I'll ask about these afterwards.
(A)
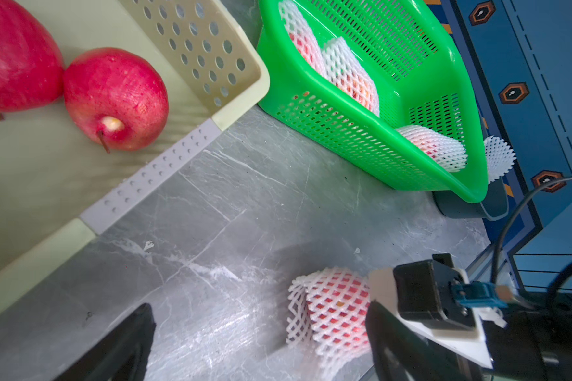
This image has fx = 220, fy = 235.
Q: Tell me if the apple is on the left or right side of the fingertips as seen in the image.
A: Left.
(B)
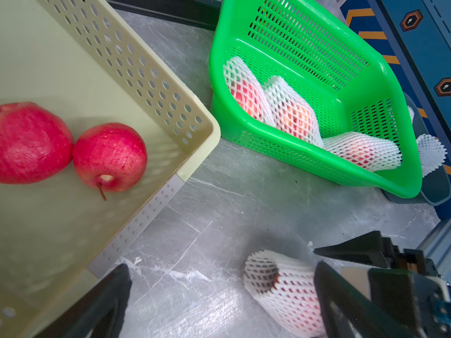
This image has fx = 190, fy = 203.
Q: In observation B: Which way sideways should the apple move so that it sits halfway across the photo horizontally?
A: Right.
